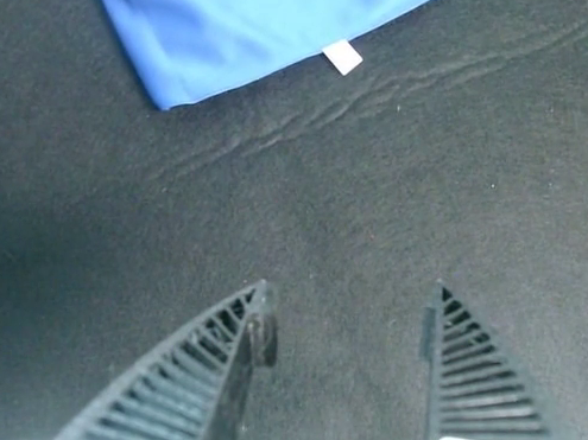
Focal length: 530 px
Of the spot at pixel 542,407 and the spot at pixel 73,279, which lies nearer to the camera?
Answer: the spot at pixel 542,407
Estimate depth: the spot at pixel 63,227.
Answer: about 0.279 meters
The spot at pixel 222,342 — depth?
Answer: about 0.114 meters
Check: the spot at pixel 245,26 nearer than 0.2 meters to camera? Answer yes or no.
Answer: no
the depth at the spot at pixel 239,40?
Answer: about 0.273 meters
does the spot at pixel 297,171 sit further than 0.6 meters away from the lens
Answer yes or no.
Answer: no
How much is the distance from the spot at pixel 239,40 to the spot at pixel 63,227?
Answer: about 0.131 meters
